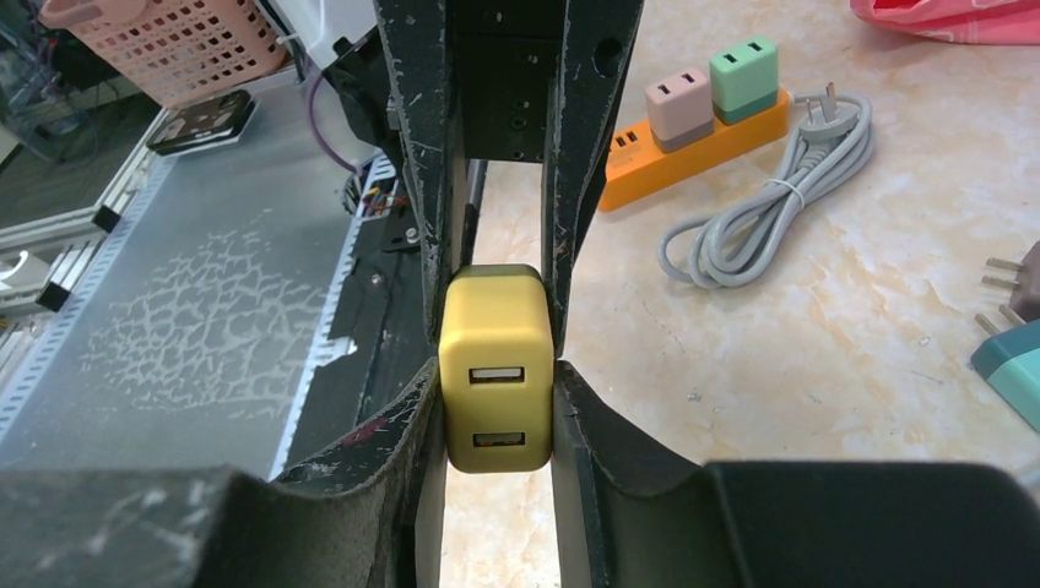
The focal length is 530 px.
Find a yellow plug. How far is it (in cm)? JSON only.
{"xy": [496, 336], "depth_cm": 11.6}
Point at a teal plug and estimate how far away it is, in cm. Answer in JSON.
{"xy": [1006, 358], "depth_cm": 25.3}
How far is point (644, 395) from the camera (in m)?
0.331
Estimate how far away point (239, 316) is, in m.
0.492
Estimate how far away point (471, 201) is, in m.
0.483
